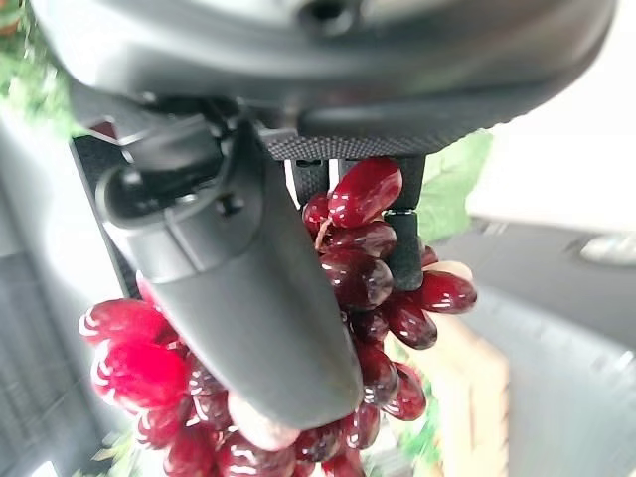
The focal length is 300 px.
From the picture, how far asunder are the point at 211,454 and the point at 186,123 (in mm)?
98

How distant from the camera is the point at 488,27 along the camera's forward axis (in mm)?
39

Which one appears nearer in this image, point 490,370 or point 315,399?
point 315,399

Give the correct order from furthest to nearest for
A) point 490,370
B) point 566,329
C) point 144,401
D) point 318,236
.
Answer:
point 490,370 → point 566,329 → point 318,236 → point 144,401

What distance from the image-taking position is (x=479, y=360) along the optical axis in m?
0.567

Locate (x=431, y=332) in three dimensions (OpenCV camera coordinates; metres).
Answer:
(0.046, 0.033, 0.116)

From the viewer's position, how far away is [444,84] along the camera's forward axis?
0.045 metres

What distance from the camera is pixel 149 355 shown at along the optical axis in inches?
3.33

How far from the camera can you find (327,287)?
0.211 feet

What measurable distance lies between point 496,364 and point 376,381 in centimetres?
57.5

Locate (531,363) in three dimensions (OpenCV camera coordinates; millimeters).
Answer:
(350, 188, 478)

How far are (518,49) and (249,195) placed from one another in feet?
0.144

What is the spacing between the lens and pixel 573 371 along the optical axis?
40.7cm

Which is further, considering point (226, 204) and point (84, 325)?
point (84, 325)

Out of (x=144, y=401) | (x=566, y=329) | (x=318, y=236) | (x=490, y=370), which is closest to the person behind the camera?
(x=144, y=401)

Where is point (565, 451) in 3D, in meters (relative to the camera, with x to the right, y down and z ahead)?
(0.384, 0.312, 0.445)

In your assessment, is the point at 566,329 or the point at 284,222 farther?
the point at 566,329

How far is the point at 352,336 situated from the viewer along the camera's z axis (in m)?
0.106

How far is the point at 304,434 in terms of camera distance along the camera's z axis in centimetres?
9.4

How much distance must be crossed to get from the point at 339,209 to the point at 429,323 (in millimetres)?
59

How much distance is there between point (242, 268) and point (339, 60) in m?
0.034

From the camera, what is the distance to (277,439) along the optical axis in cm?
7.6
